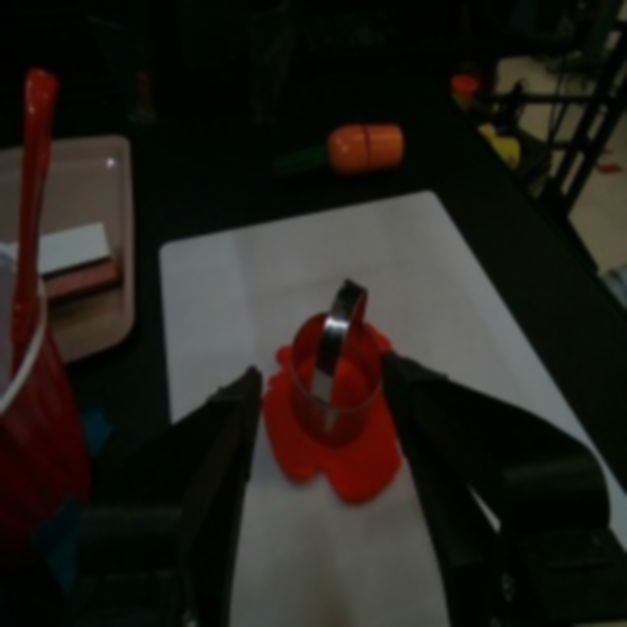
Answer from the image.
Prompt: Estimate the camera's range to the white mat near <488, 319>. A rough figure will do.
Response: 0.31 metres

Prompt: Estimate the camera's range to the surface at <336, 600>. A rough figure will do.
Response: 0.20 metres

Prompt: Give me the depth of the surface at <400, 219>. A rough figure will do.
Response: 0.36 metres

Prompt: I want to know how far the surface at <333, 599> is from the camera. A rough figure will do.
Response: 0.20 metres

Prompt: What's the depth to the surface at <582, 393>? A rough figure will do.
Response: 0.28 metres

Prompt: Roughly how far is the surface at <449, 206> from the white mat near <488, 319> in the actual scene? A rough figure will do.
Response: 0.11 metres

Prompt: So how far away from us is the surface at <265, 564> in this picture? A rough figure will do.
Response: 0.21 metres

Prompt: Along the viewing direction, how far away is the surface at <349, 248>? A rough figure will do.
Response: 0.34 metres

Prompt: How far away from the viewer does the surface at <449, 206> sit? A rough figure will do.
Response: 0.38 metres

